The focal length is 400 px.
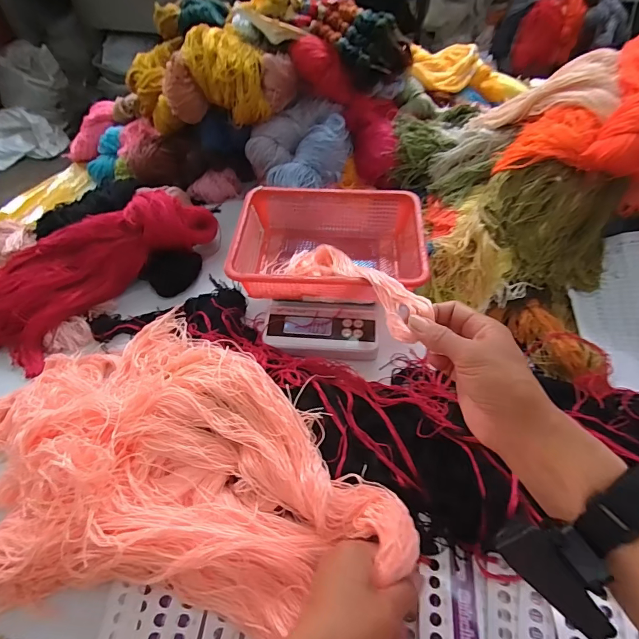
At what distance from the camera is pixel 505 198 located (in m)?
0.556

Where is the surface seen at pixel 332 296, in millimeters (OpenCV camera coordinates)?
(16, -30, 512)

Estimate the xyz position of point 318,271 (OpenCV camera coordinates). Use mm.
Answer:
(-2, -65, 530)

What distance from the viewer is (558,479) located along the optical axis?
26.4cm

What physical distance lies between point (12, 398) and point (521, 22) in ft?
8.013

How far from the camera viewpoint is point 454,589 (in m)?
0.356

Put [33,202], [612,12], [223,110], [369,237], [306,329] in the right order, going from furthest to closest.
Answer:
[612,12] → [33,202] → [223,110] → [369,237] → [306,329]

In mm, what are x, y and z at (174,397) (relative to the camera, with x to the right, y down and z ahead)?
(-149, 80, 408)

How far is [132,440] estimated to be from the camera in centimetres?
40.0

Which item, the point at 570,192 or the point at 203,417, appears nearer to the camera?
the point at 203,417

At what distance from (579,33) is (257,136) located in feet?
6.552

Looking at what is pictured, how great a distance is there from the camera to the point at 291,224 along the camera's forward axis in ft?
2.112

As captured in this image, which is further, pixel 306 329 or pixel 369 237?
pixel 369 237

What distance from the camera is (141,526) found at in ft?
1.128

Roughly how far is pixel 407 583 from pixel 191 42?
2.532ft

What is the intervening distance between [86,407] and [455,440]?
15.11 inches

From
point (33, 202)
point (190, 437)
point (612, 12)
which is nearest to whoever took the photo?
point (190, 437)

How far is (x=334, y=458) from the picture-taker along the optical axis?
0.404 m

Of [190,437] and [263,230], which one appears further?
[263,230]

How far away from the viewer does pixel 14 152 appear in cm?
203.1

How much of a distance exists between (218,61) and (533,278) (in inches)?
22.55

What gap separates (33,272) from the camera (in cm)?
54.6

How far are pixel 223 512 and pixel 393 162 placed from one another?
567 mm
